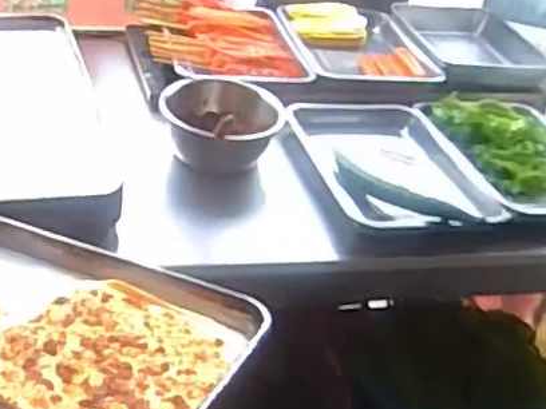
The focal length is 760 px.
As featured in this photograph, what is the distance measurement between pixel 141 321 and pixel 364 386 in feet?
3.030

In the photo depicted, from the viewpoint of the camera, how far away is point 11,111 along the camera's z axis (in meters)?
1.275

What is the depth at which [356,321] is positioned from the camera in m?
1.520

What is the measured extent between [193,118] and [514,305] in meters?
0.967

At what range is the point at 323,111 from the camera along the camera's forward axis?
143.8 centimetres

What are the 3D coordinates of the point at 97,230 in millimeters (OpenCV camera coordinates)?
(-239, 36, 1015)

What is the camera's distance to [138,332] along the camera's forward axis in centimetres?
64.1

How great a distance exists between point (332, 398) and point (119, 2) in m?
0.909

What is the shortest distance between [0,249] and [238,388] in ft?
2.640

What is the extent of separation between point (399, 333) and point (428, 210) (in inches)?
16.78

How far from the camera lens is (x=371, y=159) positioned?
1.445 meters

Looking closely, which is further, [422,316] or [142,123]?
[422,316]

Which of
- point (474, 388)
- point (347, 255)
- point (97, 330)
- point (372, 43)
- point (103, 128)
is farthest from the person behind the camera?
point (372, 43)

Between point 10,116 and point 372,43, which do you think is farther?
point 372,43

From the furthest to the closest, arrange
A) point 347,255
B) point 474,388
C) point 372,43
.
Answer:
point 372,43 > point 474,388 > point 347,255

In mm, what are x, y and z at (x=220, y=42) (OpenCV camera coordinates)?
(-101, -309, 1440)

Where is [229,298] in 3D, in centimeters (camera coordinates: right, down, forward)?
(-4.0, 8.4, 68.8)

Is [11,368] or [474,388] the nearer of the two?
[11,368]

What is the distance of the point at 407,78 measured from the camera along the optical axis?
1.487 m

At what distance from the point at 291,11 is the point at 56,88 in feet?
1.909

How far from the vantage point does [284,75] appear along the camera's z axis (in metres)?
1.403

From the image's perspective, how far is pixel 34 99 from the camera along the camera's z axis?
1302 mm

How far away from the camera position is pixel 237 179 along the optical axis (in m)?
1.227
